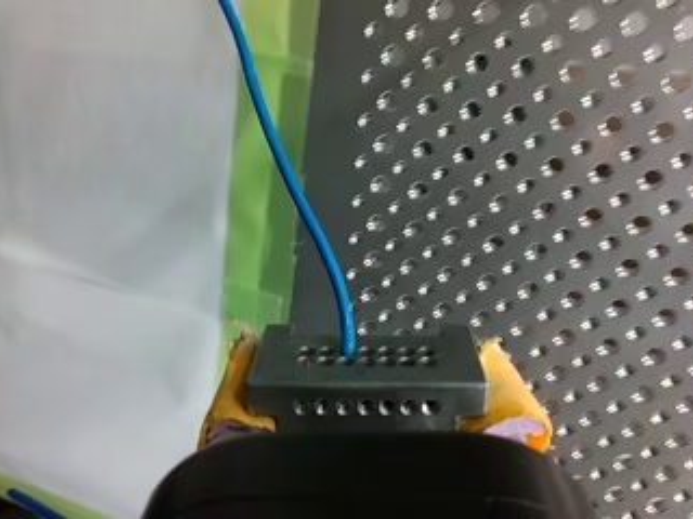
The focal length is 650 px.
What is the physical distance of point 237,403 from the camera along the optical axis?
0.117 m

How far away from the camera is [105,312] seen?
1.429ft

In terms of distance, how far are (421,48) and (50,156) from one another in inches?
10.04

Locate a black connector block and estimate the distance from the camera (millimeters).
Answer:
(367,375), 114 millimeters

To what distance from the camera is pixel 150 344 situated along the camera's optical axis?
1.390ft

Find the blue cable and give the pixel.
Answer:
[293, 182]

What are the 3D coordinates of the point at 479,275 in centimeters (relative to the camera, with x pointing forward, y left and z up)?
(32.0, -6.6, -0.8)

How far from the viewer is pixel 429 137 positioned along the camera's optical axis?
0.308m

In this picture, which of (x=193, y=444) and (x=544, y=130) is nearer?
(x=544, y=130)

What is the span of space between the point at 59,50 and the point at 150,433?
25.1 centimetres

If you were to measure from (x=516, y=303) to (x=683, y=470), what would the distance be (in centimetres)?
11.4

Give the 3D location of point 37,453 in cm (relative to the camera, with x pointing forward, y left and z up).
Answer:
(50.8, 23.9, -15.1)

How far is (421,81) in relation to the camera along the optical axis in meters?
0.301

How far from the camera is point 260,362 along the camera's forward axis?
4.72 inches

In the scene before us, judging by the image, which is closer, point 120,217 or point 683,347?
point 683,347

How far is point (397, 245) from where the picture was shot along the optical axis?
33.4 centimetres

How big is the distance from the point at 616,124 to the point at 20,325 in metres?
0.423

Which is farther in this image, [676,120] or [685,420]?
[685,420]

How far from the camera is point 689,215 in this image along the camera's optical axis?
0.277 m
